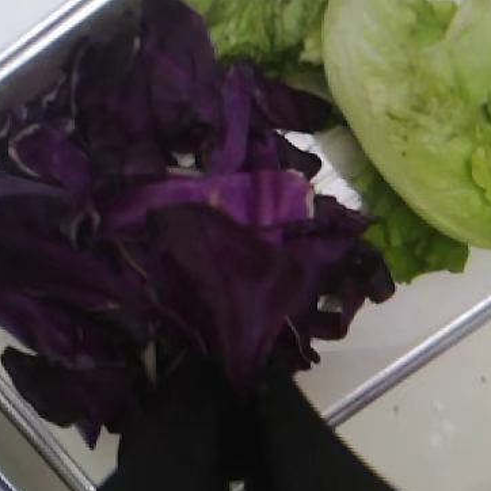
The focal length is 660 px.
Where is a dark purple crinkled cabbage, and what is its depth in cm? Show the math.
Location: (144, 229)
Edge pixels: (10, 331), (329, 106)
Size in pixels = √((329 - 10)² + (331 - 106)²) = 390 px
Real size ≈ 11.7 cm
Distance from the camera = focal length × real size / size in pixels = 660 × 11.7 / 390 = 19.8 cm
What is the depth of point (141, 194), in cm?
18.8
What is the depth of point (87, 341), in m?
0.19
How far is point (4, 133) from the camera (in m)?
0.19
